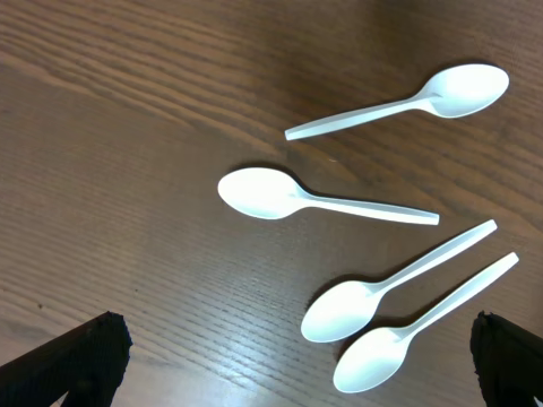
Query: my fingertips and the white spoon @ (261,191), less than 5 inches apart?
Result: Nope
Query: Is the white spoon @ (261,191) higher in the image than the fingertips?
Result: Yep
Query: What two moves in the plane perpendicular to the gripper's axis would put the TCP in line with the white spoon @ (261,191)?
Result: Left 1.0 inches, then down 1.6 inches
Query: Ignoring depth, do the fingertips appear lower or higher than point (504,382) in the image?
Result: Higher
